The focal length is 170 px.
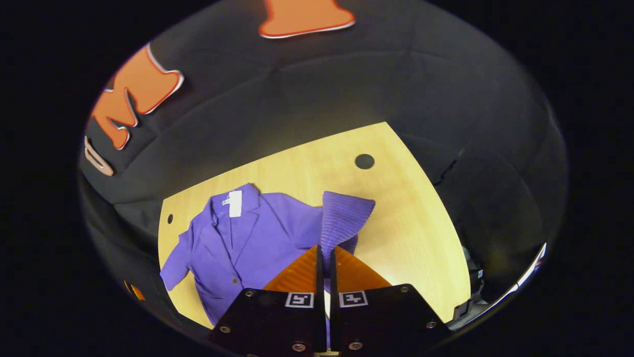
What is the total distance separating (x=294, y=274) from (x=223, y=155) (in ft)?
1.60

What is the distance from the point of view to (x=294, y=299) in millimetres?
62

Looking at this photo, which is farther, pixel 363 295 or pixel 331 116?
pixel 331 116

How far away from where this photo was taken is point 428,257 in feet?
0.86

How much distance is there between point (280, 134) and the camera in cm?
45.1

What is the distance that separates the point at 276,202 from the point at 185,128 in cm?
33.3

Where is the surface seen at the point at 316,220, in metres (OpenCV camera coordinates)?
(-0.002, 0.115, 0.388)

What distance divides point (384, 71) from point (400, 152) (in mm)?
268

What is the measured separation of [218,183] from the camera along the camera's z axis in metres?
0.55

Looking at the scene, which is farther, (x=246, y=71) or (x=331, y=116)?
(x=331, y=116)

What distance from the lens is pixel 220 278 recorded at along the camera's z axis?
0.32 meters

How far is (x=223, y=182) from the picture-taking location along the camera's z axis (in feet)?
1.80

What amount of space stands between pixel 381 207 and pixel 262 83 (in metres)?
0.40

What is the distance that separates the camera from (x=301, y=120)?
1.365ft

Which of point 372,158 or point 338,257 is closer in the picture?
point 338,257

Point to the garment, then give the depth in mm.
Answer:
[247, 243], 383 mm

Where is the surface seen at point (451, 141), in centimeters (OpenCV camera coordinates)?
(56.0, -17.8, 51.3)

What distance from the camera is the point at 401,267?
0.27 metres

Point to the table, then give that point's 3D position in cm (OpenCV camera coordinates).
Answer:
(412, 233), at (21.3, 13.8, 30.9)
